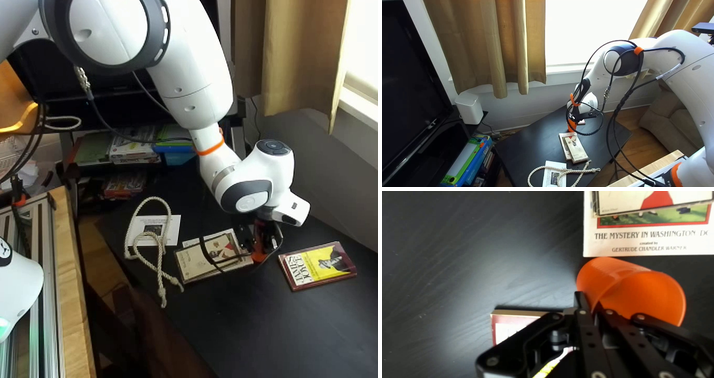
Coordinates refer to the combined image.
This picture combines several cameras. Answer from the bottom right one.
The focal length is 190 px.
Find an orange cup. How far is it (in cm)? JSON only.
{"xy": [634, 289], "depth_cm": 21.1}
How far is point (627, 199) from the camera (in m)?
0.192
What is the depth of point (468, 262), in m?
0.230
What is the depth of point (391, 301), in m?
0.252
